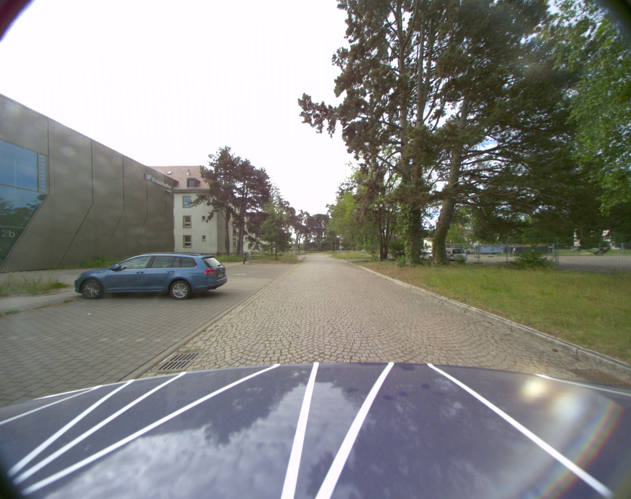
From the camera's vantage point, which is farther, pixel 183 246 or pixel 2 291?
pixel 183 246

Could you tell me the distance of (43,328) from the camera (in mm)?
4858

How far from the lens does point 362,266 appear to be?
19.1 metres

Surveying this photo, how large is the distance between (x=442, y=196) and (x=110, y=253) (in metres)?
23.5

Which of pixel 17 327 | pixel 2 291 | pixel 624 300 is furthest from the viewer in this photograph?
pixel 2 291

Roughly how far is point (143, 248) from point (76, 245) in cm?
616

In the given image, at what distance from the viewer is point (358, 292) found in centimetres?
846

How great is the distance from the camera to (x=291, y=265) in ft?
80.3

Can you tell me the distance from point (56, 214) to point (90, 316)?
49.8ft

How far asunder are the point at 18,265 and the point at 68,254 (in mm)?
2590

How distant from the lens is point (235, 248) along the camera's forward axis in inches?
1851

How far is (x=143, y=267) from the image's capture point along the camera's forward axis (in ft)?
23.0

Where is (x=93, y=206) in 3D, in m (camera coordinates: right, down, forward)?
(-17.25, -3.47, 17.09)

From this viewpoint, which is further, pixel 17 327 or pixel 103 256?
pixel 103 256

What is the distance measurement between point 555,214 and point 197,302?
52.0ft

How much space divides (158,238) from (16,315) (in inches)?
838

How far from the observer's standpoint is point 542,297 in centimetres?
582

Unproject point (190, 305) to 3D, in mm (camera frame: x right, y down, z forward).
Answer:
(-4007, 1683, 7014)

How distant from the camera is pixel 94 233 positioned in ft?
56.6

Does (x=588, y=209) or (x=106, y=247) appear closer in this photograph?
(x=588, y=209)

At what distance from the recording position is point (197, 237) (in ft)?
127

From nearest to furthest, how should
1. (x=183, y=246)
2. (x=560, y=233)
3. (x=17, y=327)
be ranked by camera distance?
(x=17, y=327) < (x=560, y=233) < (x=183, y=246)

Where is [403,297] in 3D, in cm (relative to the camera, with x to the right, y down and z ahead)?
(309, 161, 785)
